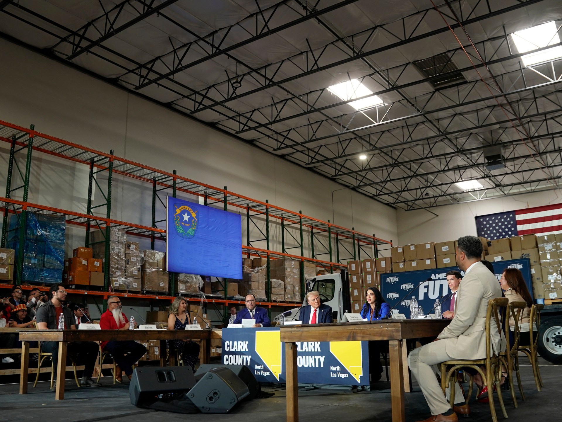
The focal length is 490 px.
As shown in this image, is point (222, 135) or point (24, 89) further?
point (222, 135)

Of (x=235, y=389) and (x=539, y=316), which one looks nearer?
(x=235, y=389)

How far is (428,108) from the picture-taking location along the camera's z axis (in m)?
15.4

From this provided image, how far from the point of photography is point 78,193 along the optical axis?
1156cm

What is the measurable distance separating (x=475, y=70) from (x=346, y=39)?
12.9ft

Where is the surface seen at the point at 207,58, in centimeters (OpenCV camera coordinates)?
(-164, -339, 1095)

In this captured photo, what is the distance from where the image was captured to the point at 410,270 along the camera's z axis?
1439cm

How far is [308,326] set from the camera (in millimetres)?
3799

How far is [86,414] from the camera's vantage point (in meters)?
4.40

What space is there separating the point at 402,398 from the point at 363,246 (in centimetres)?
1985

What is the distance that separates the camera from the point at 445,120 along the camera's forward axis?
16135 mm

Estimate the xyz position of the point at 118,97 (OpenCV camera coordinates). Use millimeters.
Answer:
(-4218, -2954, 12736)

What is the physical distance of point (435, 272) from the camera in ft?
38.4

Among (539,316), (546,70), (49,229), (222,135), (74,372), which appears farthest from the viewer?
(222,135)

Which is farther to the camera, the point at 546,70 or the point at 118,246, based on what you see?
the point at 546,70

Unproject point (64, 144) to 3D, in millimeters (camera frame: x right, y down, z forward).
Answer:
(-4704, -1438, 10604)

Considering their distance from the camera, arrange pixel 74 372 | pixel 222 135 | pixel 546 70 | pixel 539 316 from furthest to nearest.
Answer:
1. pixel 222 135
2. pixel 546 70
3. pixel 74 372
4. pixel 539 316

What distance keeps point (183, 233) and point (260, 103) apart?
15.3 feet

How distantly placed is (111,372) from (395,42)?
950cm

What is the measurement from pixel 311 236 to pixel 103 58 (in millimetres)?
10475

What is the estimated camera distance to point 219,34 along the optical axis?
11214 mm

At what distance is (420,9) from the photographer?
34.5 ft

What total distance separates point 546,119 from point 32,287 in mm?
14676
